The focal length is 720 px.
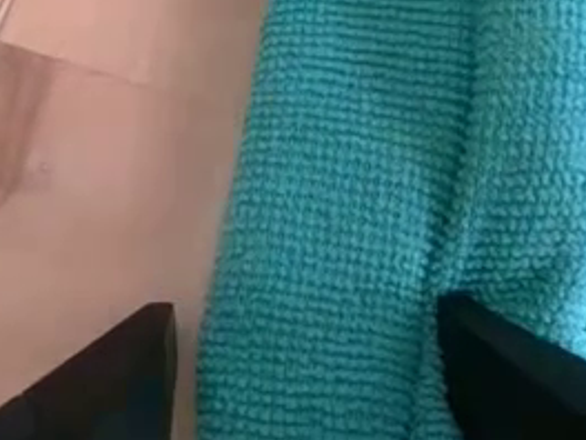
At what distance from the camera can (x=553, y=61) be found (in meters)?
0.11

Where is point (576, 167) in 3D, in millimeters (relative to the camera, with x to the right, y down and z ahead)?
(41, -8, 109)

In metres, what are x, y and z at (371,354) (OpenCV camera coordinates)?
(0.011, 0.019, 0.106)

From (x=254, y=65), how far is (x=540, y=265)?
5.5cm

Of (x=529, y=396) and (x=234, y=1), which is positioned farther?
(x=234, y=1)

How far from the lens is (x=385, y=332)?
10.7 cm

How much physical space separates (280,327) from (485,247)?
0.03 meters

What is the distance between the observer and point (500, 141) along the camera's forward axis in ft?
0.36

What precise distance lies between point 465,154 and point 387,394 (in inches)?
1.52

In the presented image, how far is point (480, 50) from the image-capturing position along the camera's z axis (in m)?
0.12

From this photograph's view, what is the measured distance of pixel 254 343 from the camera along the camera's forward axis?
105 mm

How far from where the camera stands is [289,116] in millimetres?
114

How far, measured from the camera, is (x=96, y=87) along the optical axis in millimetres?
117

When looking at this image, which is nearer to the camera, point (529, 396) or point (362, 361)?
point (529, 396)

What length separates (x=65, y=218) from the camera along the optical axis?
112 mm

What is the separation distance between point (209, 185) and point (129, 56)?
2.6cm

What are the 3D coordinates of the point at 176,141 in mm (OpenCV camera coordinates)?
(-19, -13, 117)

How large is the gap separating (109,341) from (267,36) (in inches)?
2.22

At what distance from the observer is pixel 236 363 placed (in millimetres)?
104

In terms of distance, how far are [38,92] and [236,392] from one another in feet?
0.19

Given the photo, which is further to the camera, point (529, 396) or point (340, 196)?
point (340, 196)
